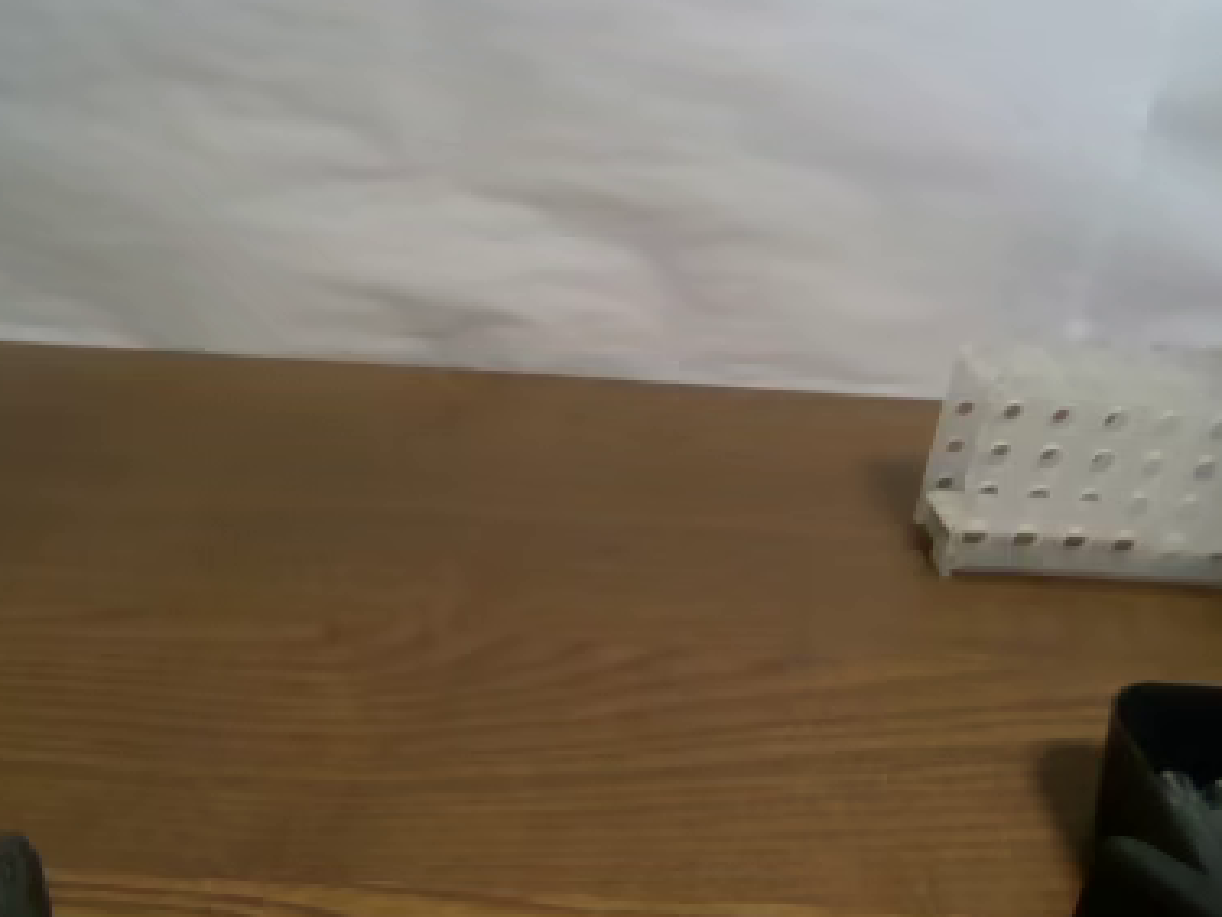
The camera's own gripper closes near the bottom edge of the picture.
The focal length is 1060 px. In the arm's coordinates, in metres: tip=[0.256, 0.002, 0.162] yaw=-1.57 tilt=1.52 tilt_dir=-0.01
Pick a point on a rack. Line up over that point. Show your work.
Rack: pixel (1171, 473)
Where the gripper would land: below the image
Gap right in the image ≈ 0.256 m
Gap up in the image ≈ 0.330 m
Image right, in the arm's axes = (cos(yaw), sin(yaw)) = (cos(-1.57), sin(-1.57)) = (0.001, -1.000)
Image up, in the arm's axes = (-sin(yaw), cos(yaw)) = (1.000, 0.001)
Move = gap right · image right + gap up · image up = 0.256 · (0.001, -1.000) + 0.330 · (1.000, 0.001) = (0.330, -0.256) m
New position = tip + move = (0.256, 0.002) + (0.330, -0.256) = (0.586, -0.254) m
Distance to move = √(0.330² + (-0.256)²) = 0.418 m
Lined up to begin with (within 0.02 m)? 0.418 ≥ 0.02, so no
